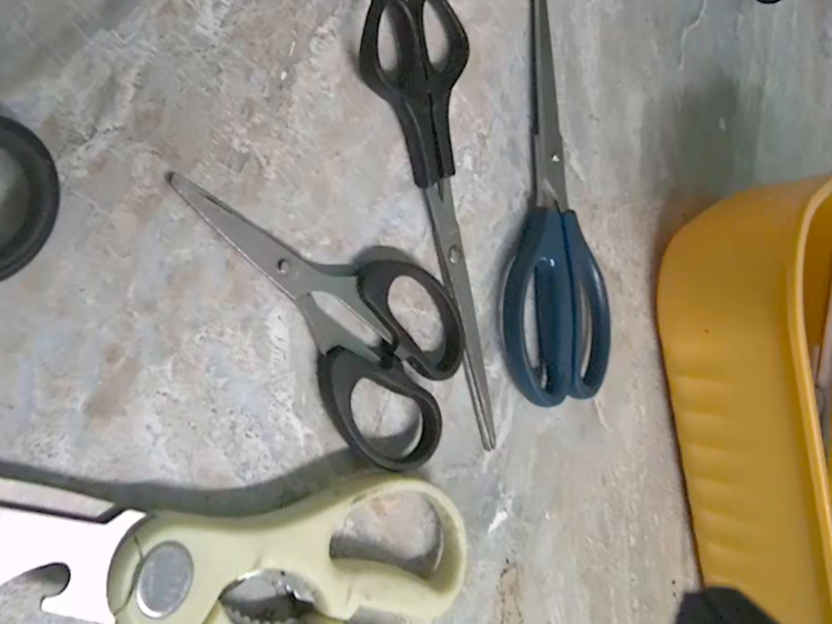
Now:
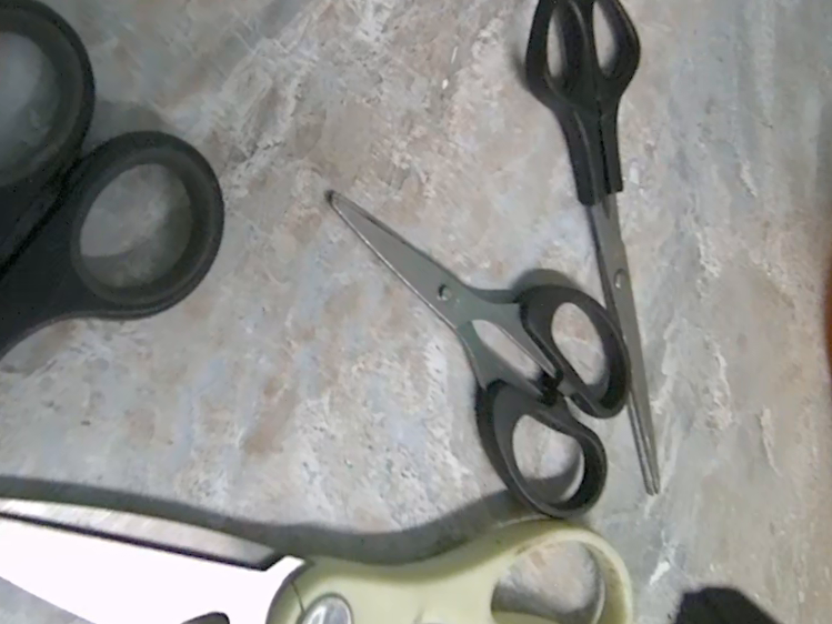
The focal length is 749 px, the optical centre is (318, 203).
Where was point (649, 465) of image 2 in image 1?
[485, 424]
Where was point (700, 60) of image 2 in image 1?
[529, 58]
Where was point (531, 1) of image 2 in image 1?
[365, 2]
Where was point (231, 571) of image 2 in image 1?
[72, 524]
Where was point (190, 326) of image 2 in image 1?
[29, 298]
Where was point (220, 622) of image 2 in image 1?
[61, 572]
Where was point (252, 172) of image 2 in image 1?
[91, 154]
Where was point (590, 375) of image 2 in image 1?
[427, 343]
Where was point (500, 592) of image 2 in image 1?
[341, 540]
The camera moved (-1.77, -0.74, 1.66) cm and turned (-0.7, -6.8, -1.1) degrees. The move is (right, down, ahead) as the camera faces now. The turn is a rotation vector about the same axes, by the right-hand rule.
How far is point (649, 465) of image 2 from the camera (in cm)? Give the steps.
In image 1: (485, 424)
Lens distortion: small, but non-square pixels can throw off triangulation
Estimated depth ≈ 24.2 cm
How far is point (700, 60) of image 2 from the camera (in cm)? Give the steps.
In image 1: (529, 58)
Lens distortion: small, but non-square pixels can throw off triangulation
Estimated depth ≈ 27.3 cm
